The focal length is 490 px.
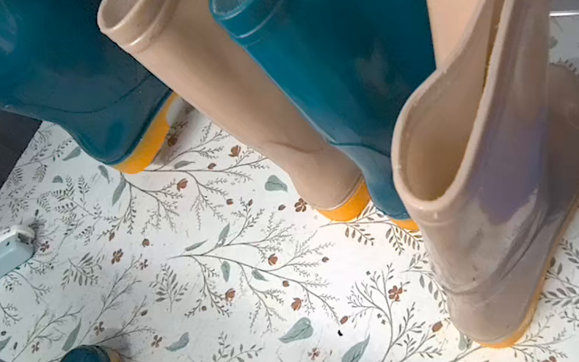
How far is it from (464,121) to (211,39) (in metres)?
0.200

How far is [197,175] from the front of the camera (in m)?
0.623

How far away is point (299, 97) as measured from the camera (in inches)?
11.39

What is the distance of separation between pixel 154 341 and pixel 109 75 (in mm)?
250

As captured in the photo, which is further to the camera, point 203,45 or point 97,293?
point 97,293

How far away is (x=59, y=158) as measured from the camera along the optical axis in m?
0.784

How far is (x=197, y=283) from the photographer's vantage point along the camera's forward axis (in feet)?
1.776

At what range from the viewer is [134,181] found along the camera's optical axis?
2.211 feet

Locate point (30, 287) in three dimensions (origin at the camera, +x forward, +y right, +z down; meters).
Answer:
(0.669, -0.308, 0.125)

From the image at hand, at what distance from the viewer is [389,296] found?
1.397ft

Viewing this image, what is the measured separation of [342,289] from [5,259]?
449 mm

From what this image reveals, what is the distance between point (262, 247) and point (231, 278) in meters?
0.043

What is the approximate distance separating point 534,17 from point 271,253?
37.2 cm

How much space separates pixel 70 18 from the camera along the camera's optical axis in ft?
1.587

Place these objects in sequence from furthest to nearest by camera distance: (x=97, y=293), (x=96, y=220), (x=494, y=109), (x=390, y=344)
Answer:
(x=96, y=220) → (x=97, y=293) → (x=390, y=344) → (x=494, y=109)

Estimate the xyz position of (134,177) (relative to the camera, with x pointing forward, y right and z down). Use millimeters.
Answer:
(677, -188, -2)

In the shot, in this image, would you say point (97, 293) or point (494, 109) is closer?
point (494, 109)

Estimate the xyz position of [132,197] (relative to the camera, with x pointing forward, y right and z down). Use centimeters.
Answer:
(66.1, -18.7, 2.1)

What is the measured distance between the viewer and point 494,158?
6.55 inches

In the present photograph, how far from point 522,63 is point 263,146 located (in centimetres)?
23.1

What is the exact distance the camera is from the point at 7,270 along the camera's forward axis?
0.696 m

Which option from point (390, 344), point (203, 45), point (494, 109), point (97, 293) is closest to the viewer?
point (494, 109)

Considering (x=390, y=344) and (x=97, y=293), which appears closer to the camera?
(x=390, y=344)
